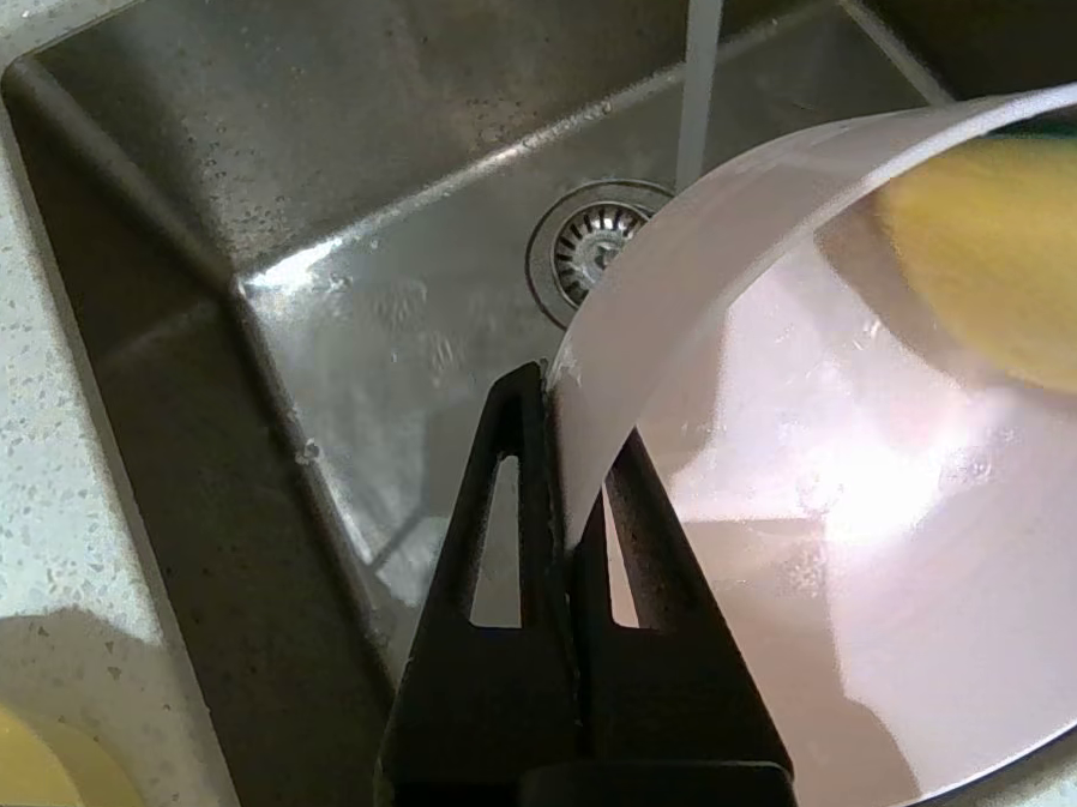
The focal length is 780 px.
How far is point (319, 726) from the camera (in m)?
0.327
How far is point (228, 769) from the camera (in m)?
0.234
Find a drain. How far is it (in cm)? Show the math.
Pixel: (588, 227)
Opposite edges: (535, 295), (627, 181)
Size in the image = √((627 - 535)² + (295 - 181)²) = 146 px
Actual size ≈ 10.2 cm
Depth = focal length × actual size / size in the image = 780 × 10.2 / 146 = 54.5 cm
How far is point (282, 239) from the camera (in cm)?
51.5
